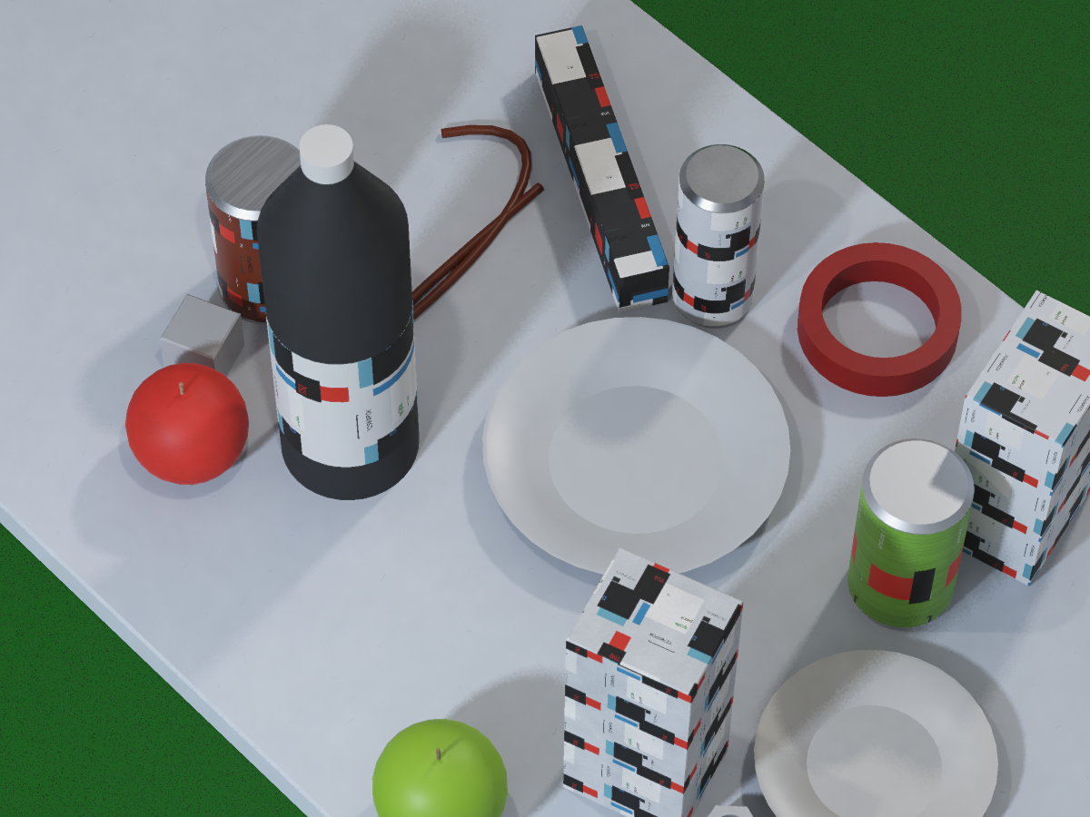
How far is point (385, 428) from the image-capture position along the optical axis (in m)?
2.124

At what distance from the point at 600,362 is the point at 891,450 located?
0.244 m

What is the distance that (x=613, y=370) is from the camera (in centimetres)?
222.4

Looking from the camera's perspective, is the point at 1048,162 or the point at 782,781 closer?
the point at 782,781

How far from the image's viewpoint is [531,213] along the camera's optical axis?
230.1cm

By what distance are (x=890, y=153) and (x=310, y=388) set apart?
1447 millimetres

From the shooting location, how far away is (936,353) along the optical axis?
7.260 ft

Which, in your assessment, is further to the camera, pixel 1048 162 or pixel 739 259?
pixel 1048 162

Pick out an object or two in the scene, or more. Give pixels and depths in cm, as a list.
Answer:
- can (717, 234): 216.1 cm

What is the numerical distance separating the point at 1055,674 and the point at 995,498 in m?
0.117

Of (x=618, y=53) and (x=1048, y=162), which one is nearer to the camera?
(x=618, y=53)

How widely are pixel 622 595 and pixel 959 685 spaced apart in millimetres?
269

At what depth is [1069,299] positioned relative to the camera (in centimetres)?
332.8

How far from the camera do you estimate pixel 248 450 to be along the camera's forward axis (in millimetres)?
2200

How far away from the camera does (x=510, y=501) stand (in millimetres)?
2158

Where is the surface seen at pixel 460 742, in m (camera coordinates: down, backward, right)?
(0.193, -2.009, -0.049)

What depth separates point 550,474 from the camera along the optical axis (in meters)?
2.186

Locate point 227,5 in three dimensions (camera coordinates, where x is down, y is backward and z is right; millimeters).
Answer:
(-278, -2395, -219)
